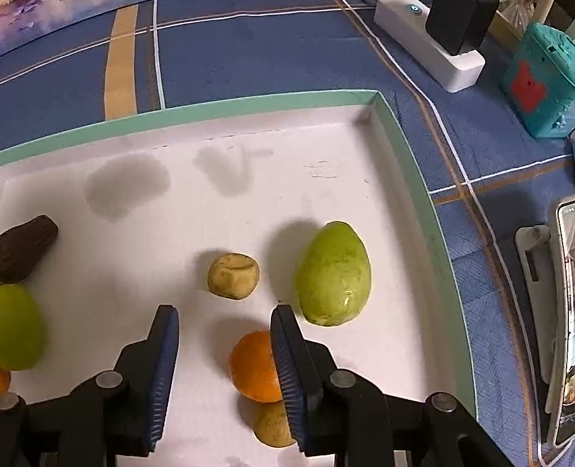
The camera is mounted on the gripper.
The camera sees the tan fruit located at [273, 425] at a depth of 14.0 cm.
The camera sees the power strip located at [428, 49] at a depth of 25.8 cm.
From the viewpoint of this photo, point [405, 42] is 27.7 cm away.
